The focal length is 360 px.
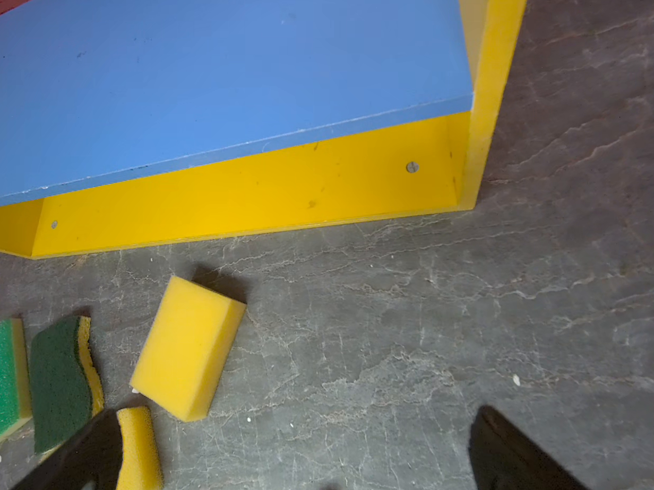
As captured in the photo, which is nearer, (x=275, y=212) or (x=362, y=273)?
(x=362, y=273)

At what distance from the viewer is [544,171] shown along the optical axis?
0.944 ft

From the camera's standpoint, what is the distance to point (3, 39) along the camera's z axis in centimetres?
30.6

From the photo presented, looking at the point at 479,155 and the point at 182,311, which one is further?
the point at 182,311

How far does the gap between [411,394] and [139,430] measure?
0.233 metres

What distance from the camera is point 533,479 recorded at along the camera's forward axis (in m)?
0.078

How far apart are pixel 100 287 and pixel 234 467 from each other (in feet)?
0.778

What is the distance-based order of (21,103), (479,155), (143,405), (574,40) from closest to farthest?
(479,155)
(21,103)
(574,40)
(143,405)

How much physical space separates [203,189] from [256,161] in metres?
0.063

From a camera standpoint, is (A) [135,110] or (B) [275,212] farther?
(B) [275,212]

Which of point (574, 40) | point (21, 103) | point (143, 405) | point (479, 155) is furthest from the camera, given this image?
point (143, 405)

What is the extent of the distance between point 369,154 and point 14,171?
28.5cm

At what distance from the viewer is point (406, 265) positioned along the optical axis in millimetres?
298

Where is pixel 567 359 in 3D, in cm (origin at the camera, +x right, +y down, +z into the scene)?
(15.5, 6.9, 25.6)

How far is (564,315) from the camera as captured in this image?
0.262m

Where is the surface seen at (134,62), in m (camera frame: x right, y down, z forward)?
(-0.138, -0.121, 0.237)

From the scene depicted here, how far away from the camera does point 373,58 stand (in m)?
0.182

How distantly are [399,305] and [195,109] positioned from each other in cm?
20.1

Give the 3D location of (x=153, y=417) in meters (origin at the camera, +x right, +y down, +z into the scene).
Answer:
(-0.163, 0.149, 0.323)

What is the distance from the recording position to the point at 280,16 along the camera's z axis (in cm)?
20.8

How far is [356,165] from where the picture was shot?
0.317 metres

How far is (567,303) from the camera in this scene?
0.863ft

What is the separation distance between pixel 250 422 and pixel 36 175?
0.244 meters
